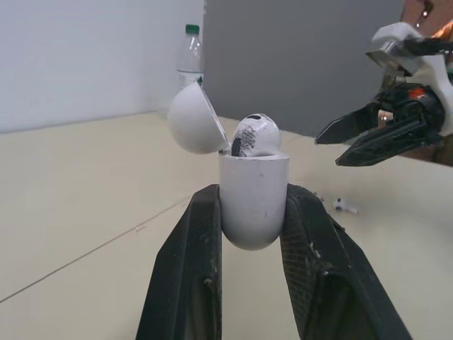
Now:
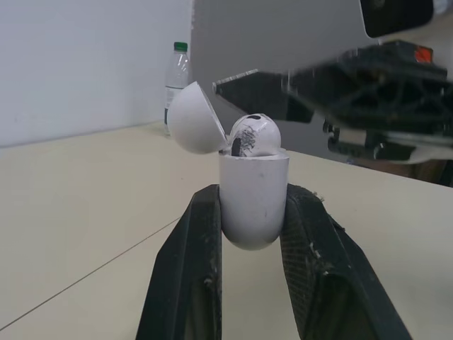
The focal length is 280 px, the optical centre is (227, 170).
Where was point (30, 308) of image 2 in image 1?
[43, 278]
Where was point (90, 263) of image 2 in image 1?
[101, 239]
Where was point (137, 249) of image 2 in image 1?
[148, 227]
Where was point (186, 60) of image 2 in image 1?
[198, 44]
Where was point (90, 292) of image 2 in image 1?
[101, 265]
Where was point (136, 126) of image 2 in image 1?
[149, 112]
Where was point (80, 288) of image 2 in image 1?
[91, 262]
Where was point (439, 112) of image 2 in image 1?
moved
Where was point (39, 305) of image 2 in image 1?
[52, 276]
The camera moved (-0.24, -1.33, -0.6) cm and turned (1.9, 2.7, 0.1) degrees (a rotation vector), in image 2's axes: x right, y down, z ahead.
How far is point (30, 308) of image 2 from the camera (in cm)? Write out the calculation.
Same point in image 1: (43, 278)
Lens distortion: small
Corrected for the turn = (43, 278) rotated by (-1.9, -2.7, -0.1) degrees = (21, 293)
Disparity in y = 293 - 308 = -15 px
Pixels from centre = 293 - 170 = 123 px
Depth = (focal length * move down - pixels from centre * move ahead) / disparity = (280 * (-1.33) - 123 * (-0.6)) / (-15) = (-372.4 - (-73.8)) / (-15) = -298.6 / (-15) = 19.9 cm
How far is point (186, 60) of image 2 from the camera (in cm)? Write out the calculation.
Same point in image 1: (198, 44)
Lens distortion: small
Corrected for the turn = (198, 44) rotated by (-1.9, -2.7, -0.1) degrees = (185, 54)
Disparity in y = 54 - 60 = -6 px, too small to triangulate
Depth by eye ~ 66.2 cm
